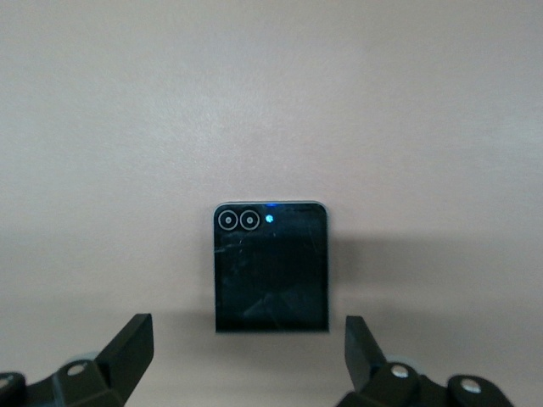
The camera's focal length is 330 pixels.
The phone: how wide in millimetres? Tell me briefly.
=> Best guess: 73 millimeters.
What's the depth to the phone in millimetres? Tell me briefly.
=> 213 millimeters.
